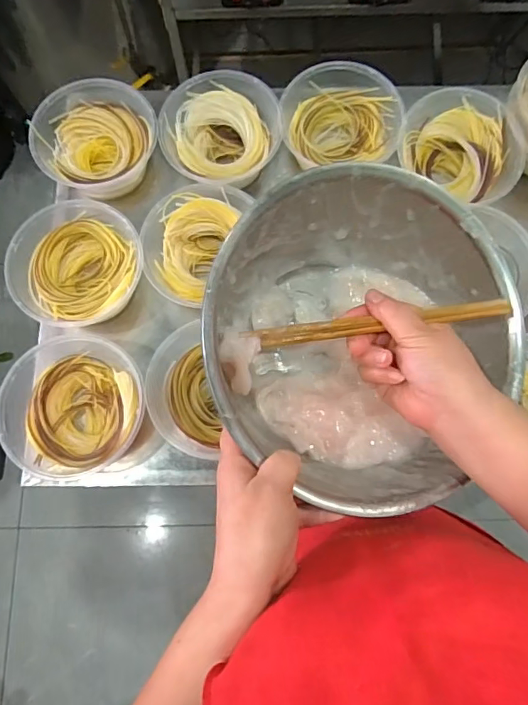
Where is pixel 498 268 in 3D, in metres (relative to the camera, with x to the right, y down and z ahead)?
(0.197, -0.070, 0.411)

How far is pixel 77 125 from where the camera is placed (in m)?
0.681

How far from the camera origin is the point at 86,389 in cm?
61.3

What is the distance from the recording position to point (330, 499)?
1.172 ft

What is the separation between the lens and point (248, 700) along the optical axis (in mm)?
233

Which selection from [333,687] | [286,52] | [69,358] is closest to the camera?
[333,687]

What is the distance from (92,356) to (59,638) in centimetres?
106.1

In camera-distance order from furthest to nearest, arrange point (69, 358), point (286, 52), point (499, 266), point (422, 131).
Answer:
1. point (286, 52)
2. point (422, 131)
3. point (69, 358)
4. point (499, 266)

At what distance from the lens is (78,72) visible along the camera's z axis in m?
1.322

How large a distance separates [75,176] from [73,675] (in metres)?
1.252

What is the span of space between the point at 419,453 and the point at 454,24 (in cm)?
163.6

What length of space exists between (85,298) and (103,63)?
1.005 metres

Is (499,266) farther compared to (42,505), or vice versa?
(42,505)

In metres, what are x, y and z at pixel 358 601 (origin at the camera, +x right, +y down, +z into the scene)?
(0.053, 0.140, 0.271)

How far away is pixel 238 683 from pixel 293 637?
0.115ft

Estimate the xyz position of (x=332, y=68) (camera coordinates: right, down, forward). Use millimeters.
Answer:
(90, -374, 647)

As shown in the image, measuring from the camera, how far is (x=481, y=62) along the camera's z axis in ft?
5.144

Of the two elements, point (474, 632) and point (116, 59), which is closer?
point (474, 632)

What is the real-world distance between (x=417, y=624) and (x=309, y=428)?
207 millimetres

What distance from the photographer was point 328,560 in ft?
1.096

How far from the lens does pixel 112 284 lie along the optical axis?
62.9 centimetres

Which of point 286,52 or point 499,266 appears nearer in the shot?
point 499,266

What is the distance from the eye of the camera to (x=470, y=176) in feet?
2.195
